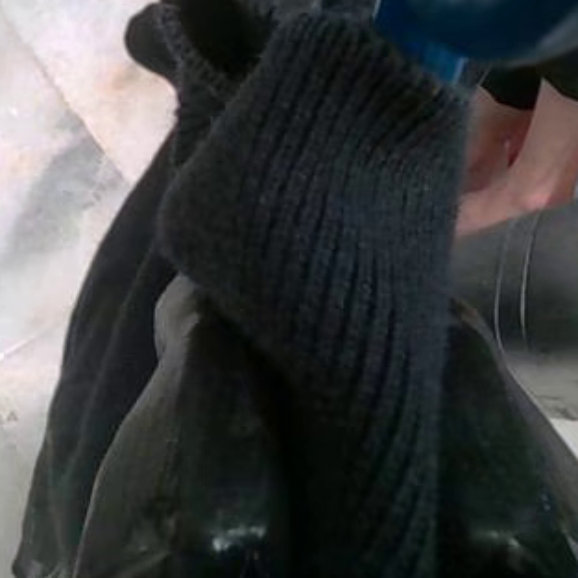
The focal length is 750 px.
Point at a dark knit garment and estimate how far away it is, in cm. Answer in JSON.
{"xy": [311, 209], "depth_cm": 6.3}
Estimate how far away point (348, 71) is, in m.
0.065
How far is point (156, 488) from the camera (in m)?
0.060
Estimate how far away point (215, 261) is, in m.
0.067
